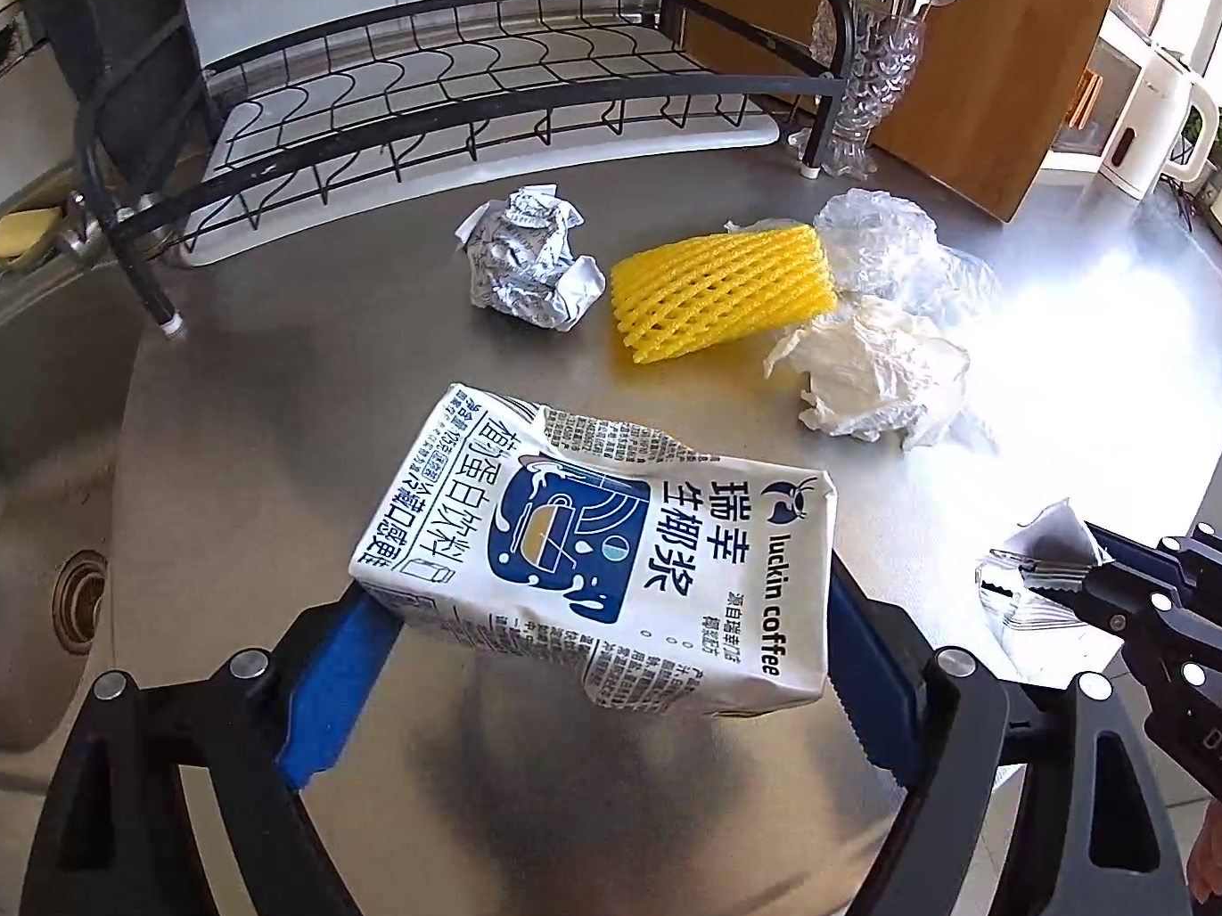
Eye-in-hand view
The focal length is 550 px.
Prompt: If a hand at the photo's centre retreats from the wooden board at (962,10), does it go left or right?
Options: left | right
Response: left

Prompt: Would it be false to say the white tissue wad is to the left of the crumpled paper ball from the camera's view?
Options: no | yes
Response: yes

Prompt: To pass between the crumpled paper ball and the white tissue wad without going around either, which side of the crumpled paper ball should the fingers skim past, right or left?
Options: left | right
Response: right

